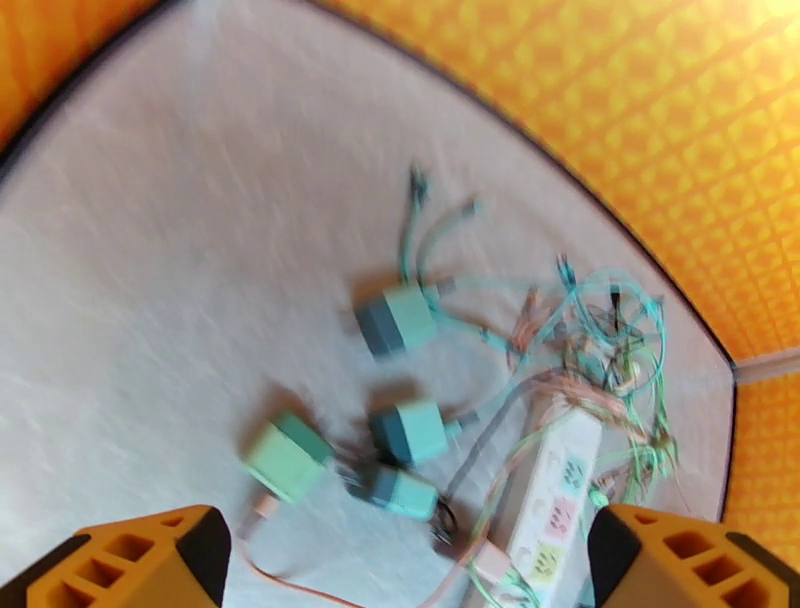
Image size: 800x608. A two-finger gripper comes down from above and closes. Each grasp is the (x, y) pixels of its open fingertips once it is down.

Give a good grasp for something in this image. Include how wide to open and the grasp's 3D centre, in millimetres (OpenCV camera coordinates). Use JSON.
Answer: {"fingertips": [[248, 423], [321, 483]], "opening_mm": 62, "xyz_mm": [-75, 85, 252]}

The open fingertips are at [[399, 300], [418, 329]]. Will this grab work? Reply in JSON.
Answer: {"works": false, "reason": "too_narrow"}

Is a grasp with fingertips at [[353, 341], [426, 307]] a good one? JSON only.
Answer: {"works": true}

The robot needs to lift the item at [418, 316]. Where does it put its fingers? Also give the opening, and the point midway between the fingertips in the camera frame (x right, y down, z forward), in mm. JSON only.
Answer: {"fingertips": [[345, 354], [431, 294]], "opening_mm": 87, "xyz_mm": [-9, 2, 308]}

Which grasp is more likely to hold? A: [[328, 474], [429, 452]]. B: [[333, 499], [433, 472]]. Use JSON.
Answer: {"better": "B", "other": "slips"}

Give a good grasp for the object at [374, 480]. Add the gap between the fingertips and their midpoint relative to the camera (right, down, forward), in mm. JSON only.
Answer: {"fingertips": [[375, 520], [397, 456]], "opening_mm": 48, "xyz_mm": [-11, 115, 272]}

